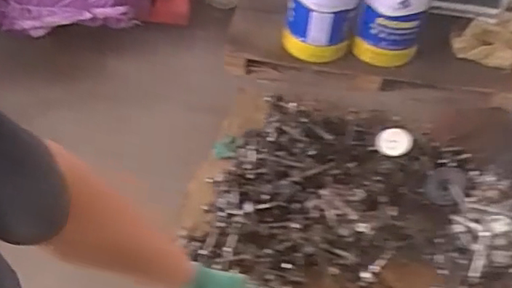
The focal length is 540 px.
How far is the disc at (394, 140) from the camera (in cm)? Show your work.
Endpoints: (374, 142), (413, 142)
Actual span: about 12.9 cm
Span in the image = 413 - 374 = 39 px
Distance = focal length * actual span / span in the image = 540 * 12.9 / 39 = 178.6 cm
